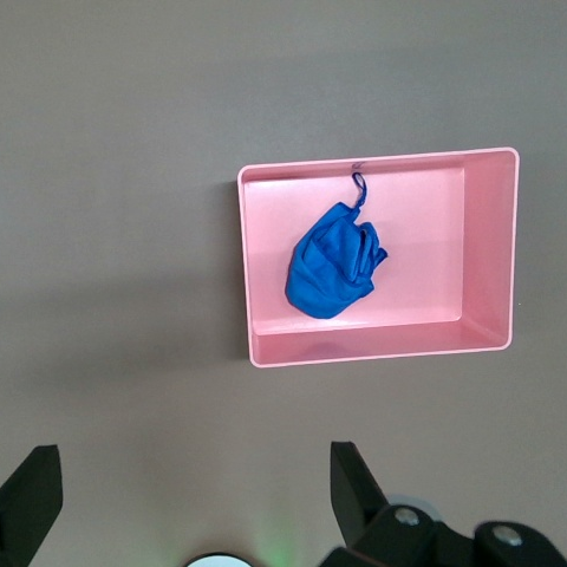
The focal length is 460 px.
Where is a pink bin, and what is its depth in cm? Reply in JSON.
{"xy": [442, 209], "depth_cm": 61.8}
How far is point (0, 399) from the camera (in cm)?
67.2
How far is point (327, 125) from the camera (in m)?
0.599
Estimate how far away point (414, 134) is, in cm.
60.0
